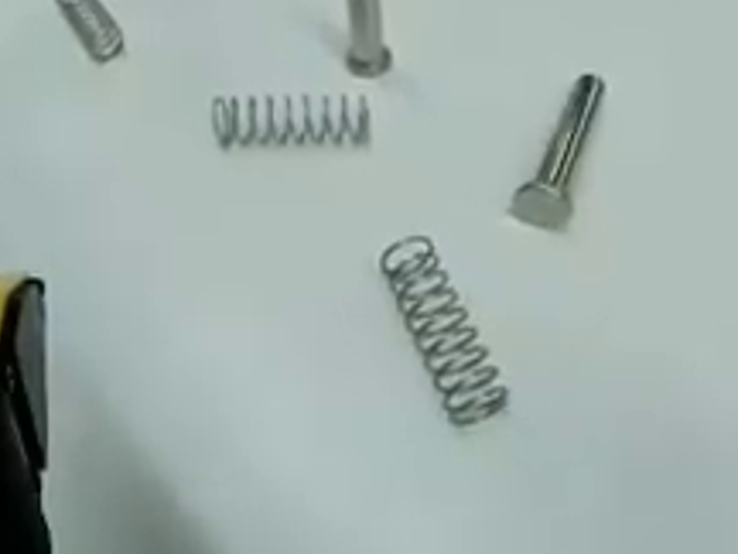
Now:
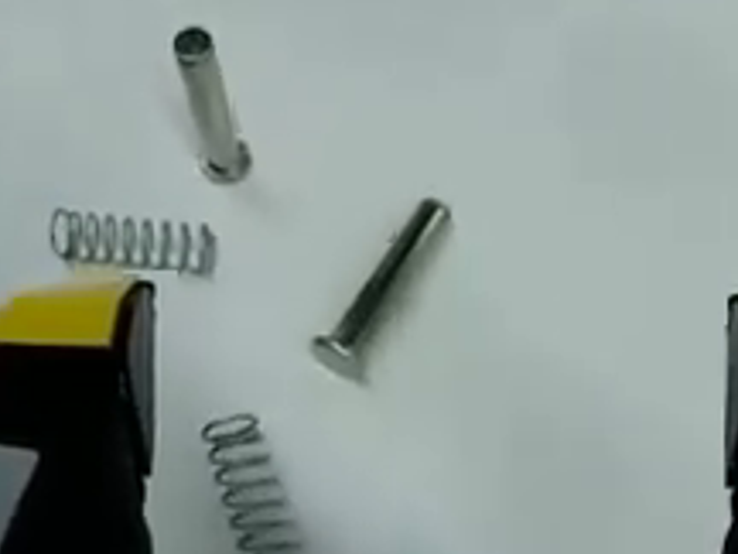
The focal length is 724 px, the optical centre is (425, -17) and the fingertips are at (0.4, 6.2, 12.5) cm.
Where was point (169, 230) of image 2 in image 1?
[328, 106]
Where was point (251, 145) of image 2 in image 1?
[388, 48]
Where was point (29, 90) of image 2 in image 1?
[169, 25]
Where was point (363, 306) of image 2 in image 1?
[566, 154]
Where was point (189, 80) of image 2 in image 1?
out of view
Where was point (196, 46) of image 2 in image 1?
out of view
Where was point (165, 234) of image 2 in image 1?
[325, 110]
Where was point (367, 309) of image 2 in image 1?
[569, 157]
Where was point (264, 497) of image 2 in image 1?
[449, 318]
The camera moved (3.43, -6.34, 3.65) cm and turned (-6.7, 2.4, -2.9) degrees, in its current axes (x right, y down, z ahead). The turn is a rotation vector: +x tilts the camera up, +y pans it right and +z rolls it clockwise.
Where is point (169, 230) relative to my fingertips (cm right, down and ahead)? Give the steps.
Match in image 1: (328, 106)
Lens distortion: too large to triangulate
Estimated depth ~ 20.2 cm
Right of the camera ~ -7.8 cm
Down from the camera ~ 7.5 cm
From the fingertips = (right, down, depth) - fingertips = (-7.8, 7.5, 20.2) - (0.4, 6.2, 12.5) = (-8.2, 1.3, 7.7) cm
Between the fingers? no
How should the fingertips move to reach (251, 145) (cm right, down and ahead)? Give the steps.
Match in image 1: (388, 48)
Lens distortion: small
With the camera's turn undone = (388, 48) rotated by (6.7, -2.4, 2.9) degrees = (357, -39)
Parallax in y = -39 - 145 = -184 px
Pixels from centre = -39 - (-17) = -22 px
Depth = (focal length * move down - pixels from centre * move ahead) / parallax = (724 * (-6.34) - (-22) * 3.65) / (-184) = (-4590.16 - (-80.3)) / (-184) = -4509.86 / (-184) = 24.5 cm
Right of the camera ~ -6.1 cm
Down from the camera ~ 5.7 cm
From the fingertips = (right, down, depth) - fingertips = (-6.1, 5.7, 24.5) - (0.4, 6.2, 12.5) = (-6.5, -0.5, 12.0) cm
Between the fingers? no
